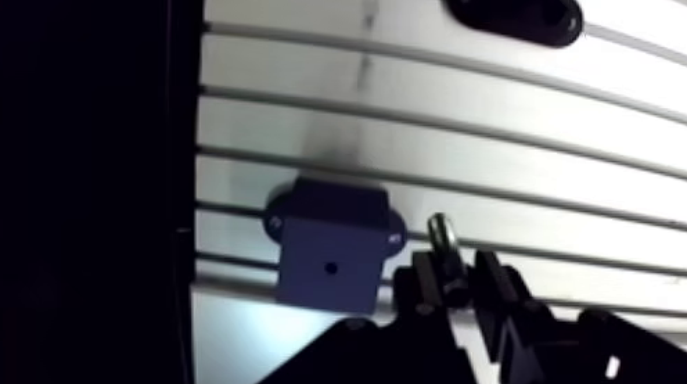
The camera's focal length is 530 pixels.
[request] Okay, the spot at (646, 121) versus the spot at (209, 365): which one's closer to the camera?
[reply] The spot at (646, 121)
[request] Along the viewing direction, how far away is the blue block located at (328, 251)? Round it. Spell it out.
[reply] Thirty-seven centimetres
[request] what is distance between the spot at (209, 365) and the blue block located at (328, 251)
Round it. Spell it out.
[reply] Twenty-one centimetres
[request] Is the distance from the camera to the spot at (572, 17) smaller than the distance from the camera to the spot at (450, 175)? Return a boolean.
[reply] True
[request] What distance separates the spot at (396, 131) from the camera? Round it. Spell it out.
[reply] Forty-one centimetres
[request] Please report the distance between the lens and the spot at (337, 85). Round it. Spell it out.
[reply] Thirty-nine centimetres
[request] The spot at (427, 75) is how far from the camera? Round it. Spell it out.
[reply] Thirty-nine centimetres
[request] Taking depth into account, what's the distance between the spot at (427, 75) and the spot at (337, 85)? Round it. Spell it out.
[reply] Seven centimetres
